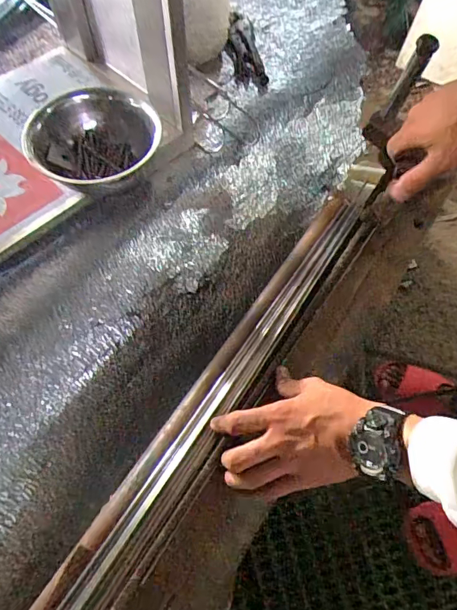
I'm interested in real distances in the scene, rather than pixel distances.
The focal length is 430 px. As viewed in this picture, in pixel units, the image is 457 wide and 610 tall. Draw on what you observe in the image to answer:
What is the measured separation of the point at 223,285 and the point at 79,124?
0.904 ft

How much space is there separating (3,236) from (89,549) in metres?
0.35

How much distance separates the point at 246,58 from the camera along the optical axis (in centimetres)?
70.5

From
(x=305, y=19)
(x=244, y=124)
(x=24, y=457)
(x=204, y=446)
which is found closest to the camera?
(x=204, y=446)

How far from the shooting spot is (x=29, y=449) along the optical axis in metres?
0.49

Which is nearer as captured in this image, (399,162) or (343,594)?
(399,162)

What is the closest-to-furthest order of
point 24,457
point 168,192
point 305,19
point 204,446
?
point 204,446, point 24,457, point 168,192, point 305,19

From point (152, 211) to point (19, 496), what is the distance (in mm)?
367

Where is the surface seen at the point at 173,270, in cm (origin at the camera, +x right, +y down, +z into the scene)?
(-7.4, -4.6, 58.3)

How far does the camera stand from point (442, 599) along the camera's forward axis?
785 mm

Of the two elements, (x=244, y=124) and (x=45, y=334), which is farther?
(x=244, y=124)

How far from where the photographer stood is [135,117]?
1.760 feet

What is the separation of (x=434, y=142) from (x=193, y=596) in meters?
0.48

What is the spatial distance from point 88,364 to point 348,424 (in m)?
0.32

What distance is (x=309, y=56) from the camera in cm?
72.6

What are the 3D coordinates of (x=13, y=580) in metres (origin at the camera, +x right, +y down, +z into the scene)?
(-0.221, 0.283, 0.446)

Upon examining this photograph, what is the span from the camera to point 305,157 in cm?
68.6

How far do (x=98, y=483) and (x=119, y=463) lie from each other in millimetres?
32

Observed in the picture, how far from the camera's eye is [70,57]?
645 mm

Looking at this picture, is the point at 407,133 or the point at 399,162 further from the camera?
the point at 399,162

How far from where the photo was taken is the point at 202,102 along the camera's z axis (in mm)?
655

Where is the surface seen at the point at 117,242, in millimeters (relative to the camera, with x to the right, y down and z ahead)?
(-139, -78, 544)

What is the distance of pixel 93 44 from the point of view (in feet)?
2.02
